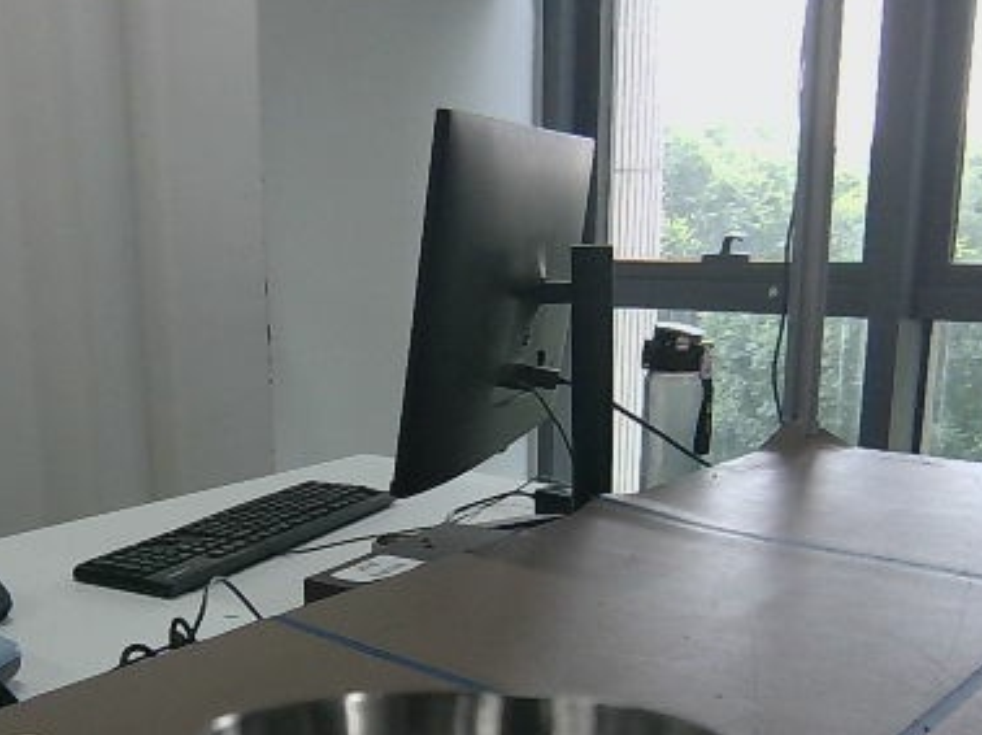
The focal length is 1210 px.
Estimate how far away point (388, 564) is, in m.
1.082
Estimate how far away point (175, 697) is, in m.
0.711
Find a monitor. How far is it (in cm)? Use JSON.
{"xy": [507, 211], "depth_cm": 110.4}
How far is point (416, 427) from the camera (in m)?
1.019
